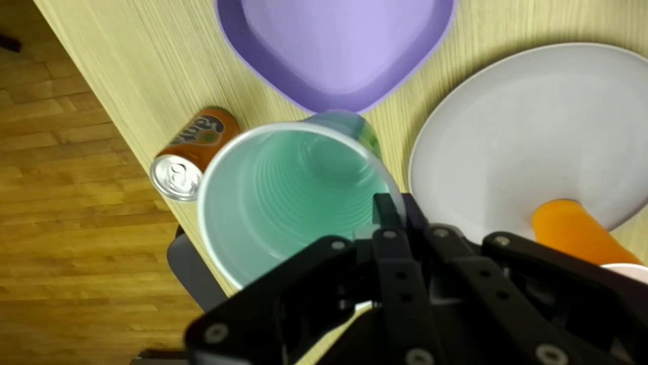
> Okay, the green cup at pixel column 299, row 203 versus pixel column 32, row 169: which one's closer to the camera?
green cup at pixel column 299, row 203
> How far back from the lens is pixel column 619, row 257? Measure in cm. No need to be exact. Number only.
34
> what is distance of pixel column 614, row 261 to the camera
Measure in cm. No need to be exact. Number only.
33
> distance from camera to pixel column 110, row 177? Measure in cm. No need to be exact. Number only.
142
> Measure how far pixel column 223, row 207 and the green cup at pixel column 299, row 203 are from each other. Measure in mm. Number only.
59
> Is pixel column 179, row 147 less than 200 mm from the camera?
No
